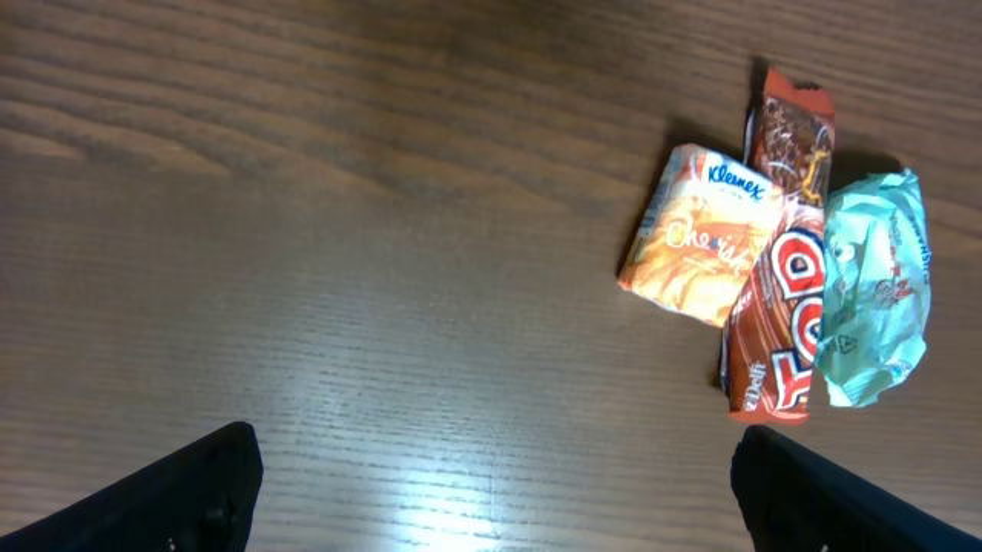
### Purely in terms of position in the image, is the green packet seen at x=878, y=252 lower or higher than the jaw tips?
In the image, the green packet seen at x=878, y=252 appears higher than the jaw tips.

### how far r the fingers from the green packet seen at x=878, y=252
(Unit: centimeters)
Distance is 23.9 cm.

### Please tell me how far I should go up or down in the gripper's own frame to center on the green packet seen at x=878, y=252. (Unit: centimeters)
It's 2.2 cm down in the gripper's frame.

